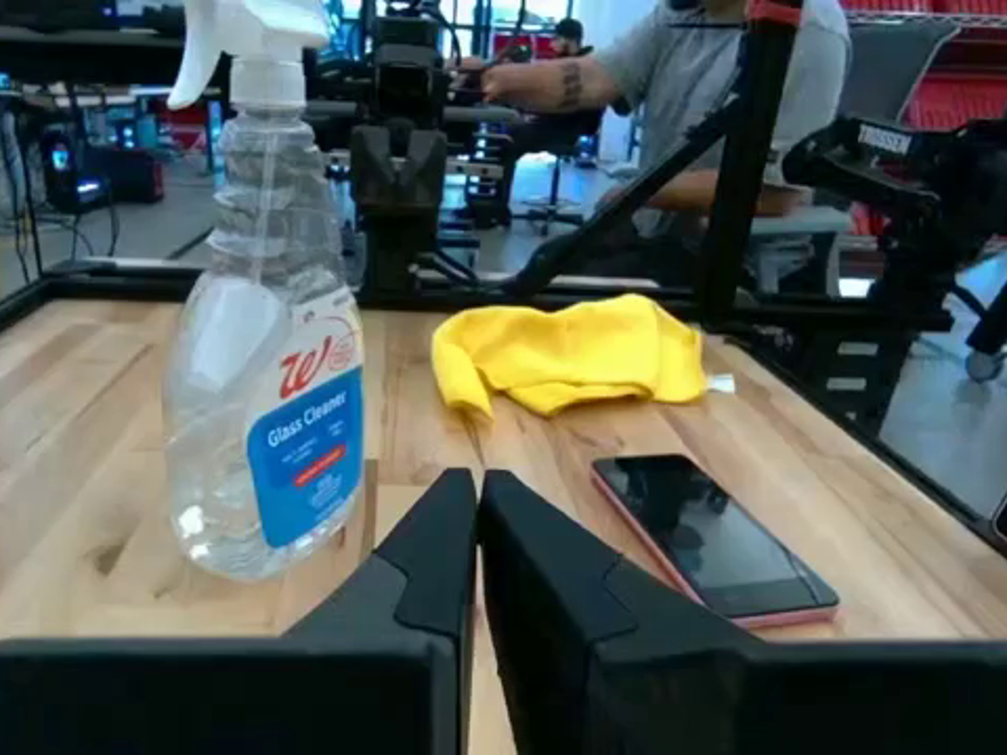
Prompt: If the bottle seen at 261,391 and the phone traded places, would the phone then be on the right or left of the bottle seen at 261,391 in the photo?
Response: left

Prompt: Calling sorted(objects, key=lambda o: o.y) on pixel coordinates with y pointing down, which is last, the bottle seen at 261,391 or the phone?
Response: the phone

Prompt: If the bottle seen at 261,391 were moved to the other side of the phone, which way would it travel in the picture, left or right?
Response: right

